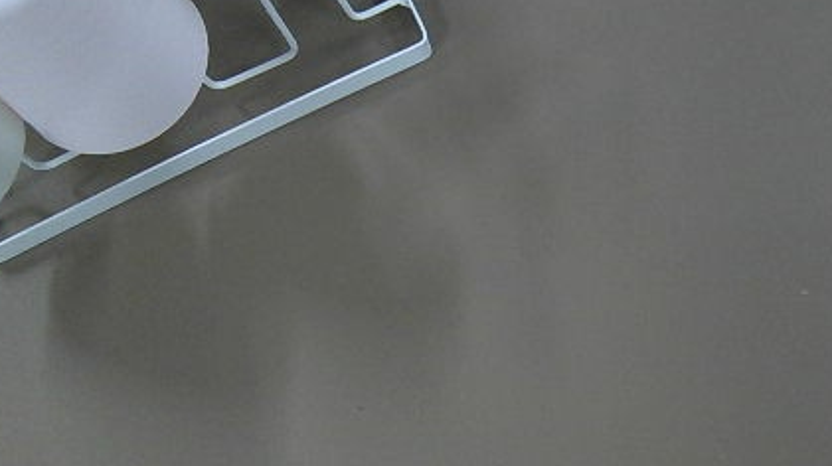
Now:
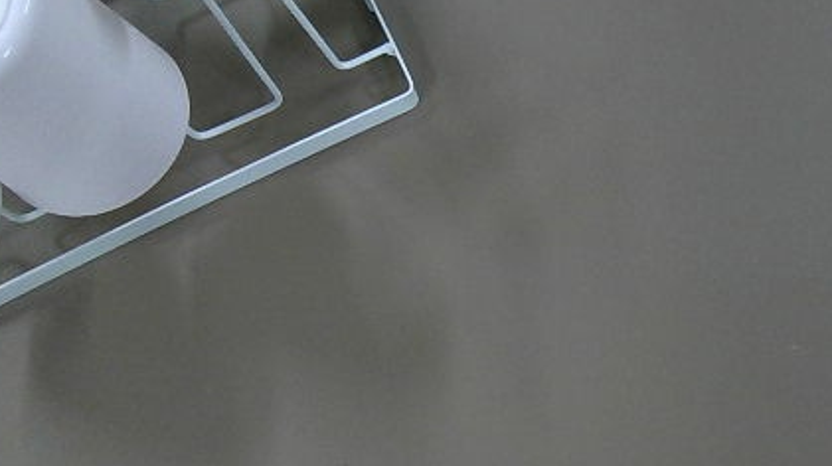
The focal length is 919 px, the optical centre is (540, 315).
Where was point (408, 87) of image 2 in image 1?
[421, 38]
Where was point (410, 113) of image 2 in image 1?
[423, 64]
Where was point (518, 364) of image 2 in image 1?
[530, 309]
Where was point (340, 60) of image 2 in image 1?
[355, 11]
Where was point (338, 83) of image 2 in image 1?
[353, 36]
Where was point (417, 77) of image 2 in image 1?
[431, 29]
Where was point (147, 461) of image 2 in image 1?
[164, 404]
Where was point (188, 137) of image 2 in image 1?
[204, 85]
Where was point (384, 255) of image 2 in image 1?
[398, 204]
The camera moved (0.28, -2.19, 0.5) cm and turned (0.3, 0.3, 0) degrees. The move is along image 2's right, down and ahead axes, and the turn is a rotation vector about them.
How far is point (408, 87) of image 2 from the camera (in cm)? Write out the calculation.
Match in image 1: (421, 38)
Lens distortion: small
Corrected for the turn = (421, 38) rotated by (-0.3, -0.3, 0) degrees = (416, 43)
Parallax in y = 43 − 87 = -44 px
Pixels from centre = 43 − 315 = -272 px
Depth = (focal length × move down − pixels from centre × move ahead) / parallax = (919 × (-2.19) − (-272) × 0.5) / (-44) = (-2012.61 − (-136)) / (-44) = -1876.61 / (-44) = 42.7 cm
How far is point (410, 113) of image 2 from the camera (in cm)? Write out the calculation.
Match in image 1: (423, 64)
Lens distortion: small
Corrected for the turn = (423, 64) rotated by (-0.3, -0.3, 0) degrees = (418, 69)
Parallax in y = 69 − 113 = -44 px
Pixels from centre = 69 − 315 = -246 px
Depth = (focal length × move down − pixels from centre × move ahead) / parallax = (919 × (-2.19) − (-246) × 0.5) / (-44) = (-2012.61 − (-123)) / (-44) = -1889.61 / (-44) = 42.9 cm
